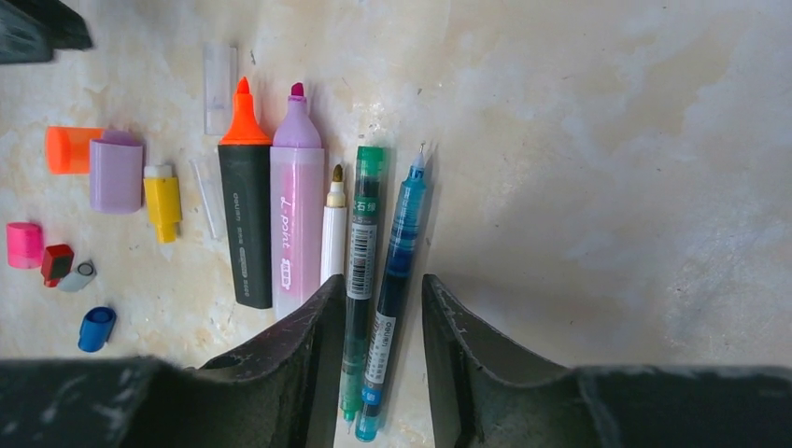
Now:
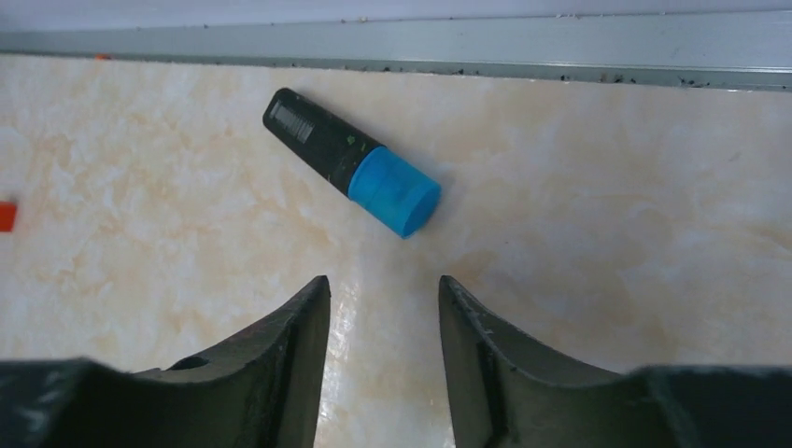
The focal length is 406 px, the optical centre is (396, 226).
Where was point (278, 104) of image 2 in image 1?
out of view
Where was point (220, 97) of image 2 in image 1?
out of view
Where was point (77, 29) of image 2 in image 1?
out of view
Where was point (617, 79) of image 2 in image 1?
out of view
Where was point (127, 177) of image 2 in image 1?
out of view
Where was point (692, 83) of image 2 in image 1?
out of view
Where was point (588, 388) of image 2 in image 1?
on the gripper
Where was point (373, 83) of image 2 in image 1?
out of view
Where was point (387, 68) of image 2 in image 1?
out of view
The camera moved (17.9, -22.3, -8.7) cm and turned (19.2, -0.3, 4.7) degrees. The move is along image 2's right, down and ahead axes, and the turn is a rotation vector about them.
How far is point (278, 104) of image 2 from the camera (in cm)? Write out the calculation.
Same point in image 1: out of view, so can't triangulate
Estimated depth ~ 19.9 cm
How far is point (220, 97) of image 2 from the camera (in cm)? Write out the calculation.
Same point in image 1: out of view, so can't triangulate
Estimated depth ~ 24.1 cm
